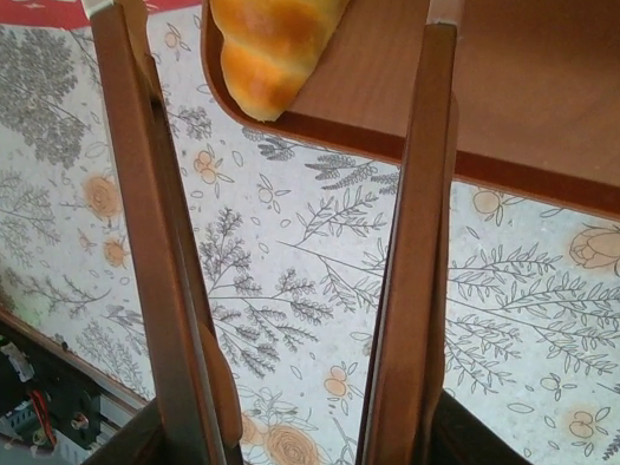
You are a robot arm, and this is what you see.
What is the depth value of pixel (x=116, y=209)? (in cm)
29.0
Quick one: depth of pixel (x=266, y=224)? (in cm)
24.3
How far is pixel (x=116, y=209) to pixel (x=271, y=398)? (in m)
0.154
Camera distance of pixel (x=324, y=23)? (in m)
0.178
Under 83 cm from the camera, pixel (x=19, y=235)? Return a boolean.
true
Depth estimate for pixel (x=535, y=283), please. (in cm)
19.2
